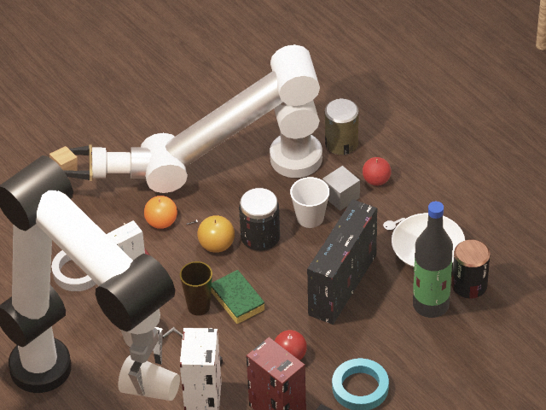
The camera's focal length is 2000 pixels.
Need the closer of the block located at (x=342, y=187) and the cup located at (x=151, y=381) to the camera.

the cup

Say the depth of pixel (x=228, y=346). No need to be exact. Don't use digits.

thirteen feet

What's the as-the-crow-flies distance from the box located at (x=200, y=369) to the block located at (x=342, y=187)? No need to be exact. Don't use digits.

two feet

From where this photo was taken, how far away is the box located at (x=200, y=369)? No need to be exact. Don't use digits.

thirteen feet

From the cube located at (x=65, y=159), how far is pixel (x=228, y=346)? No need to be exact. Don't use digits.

two feet

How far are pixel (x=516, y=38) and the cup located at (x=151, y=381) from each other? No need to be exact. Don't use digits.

five feet

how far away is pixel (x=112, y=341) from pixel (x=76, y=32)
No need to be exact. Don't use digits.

three feet

